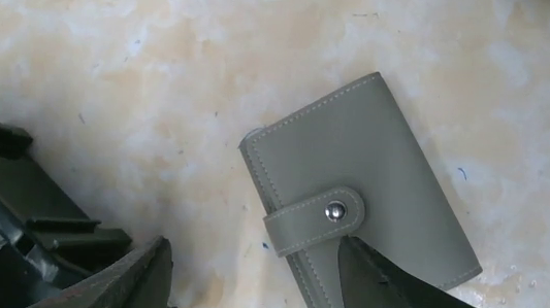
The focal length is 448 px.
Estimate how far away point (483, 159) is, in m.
0.21
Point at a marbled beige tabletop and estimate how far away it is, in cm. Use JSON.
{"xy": [140, 16], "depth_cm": 25.9}
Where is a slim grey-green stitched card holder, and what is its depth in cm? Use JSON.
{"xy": [368, 166], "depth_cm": 20.5}
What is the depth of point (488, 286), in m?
0.21
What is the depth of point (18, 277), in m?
0.26
